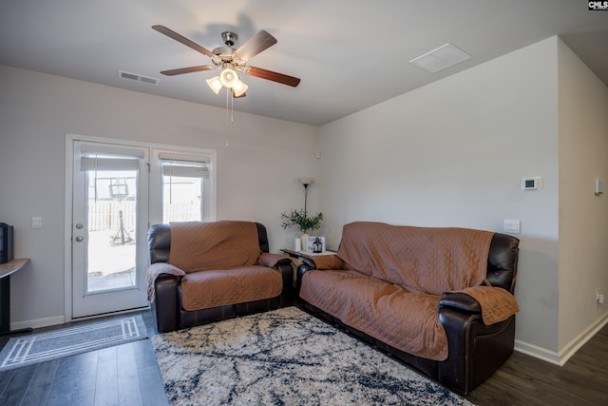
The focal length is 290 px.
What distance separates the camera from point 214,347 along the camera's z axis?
255 centimetres

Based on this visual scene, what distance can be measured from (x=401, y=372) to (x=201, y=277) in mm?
2131

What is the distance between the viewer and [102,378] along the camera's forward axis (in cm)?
214

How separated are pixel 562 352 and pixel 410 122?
2612 mm

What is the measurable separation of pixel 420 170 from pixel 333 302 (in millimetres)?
1810

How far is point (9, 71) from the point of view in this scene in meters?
2.96

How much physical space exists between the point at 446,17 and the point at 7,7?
3.12 m

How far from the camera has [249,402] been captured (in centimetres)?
185

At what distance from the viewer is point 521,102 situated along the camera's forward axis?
8.38 feet

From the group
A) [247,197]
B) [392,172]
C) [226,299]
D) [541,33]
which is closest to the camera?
[541,33]

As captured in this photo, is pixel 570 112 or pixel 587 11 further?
pixel 570 112

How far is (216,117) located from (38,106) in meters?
1.91

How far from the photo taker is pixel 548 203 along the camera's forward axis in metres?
2.37

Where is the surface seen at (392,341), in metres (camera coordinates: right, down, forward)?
(0.71, 1.11, 2.30)

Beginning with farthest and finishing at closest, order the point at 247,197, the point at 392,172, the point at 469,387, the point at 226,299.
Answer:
the point at 247,197 > the point at 392,172 > the point at 226,299 > the point at 469,387

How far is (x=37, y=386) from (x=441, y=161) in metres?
3.99

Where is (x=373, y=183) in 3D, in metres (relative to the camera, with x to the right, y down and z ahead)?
(0.96, -0.28, 3.97)

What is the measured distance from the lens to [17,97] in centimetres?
299

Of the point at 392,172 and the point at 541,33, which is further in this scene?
the point at 392,172

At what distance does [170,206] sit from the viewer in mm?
3830

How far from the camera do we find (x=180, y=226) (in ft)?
11.8

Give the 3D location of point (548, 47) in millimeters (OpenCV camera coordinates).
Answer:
(2027, -1291, 2387)
